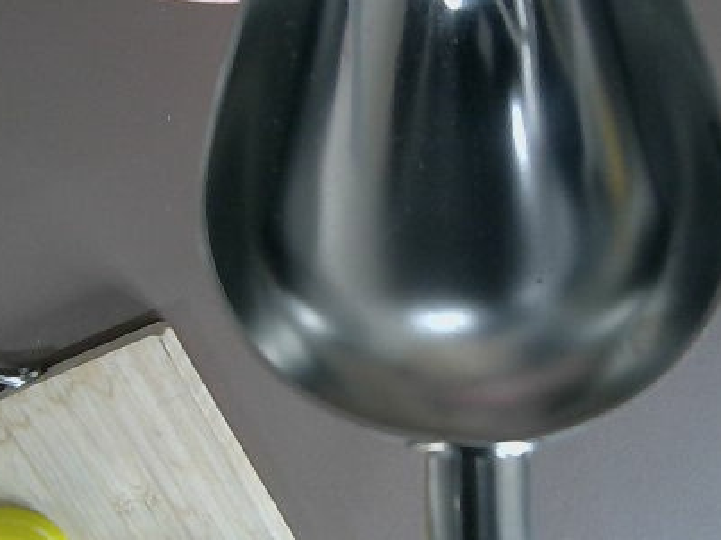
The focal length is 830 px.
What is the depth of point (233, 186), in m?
0.13
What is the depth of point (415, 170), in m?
0.11
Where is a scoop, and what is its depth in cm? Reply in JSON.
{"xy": [471, 185], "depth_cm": 11.3}
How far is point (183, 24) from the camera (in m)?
0.33
